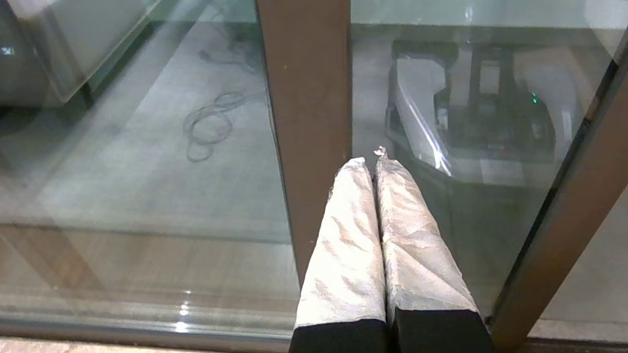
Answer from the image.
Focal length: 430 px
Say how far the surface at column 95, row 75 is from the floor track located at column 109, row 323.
713 mm
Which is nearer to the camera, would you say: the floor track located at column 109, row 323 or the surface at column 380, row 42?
the surface at column 380, row 42
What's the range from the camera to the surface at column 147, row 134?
623 mm
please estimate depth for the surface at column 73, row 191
737 mm
